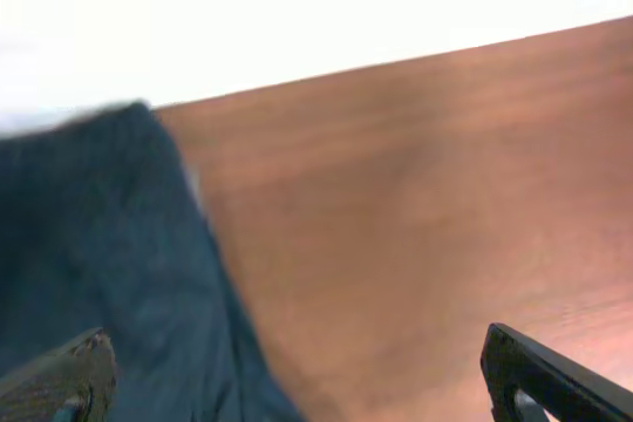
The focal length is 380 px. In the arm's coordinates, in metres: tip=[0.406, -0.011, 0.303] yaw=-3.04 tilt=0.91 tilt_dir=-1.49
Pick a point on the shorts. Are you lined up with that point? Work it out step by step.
Shorts: pixel (65, 258)
Going straight down, the gripper lands at: (289, 382)
Gap right in the picture ~ -0.212 m
Gap up in the picture ~ 0.101 m
Picture right, in the arm's axes = (cos(yaw), sin(yaw)) = (cos(-3.04), sin(-3.04)) = (-0.995, -0.101)
Picture up, in the arm's axes = (-sin(yaw), cos(yaw)) = (0.101, -0.995)
Move = gap right * picture right + gap up * picture up = -0.212 * (-0.995, -0.101) + 0.101 * (0.101, -0.995) = (0.221, -0.079) m
Goal = tip + move = (0.406, -0.011) + (0.221, -0.079) = (0.627, -0.090) m
Length of the move = sqrt(0.221**2 + (-0.079)**2) = 0.235 m
Lined up (within 0.02 m)? 0.235 >= 0.02, so no
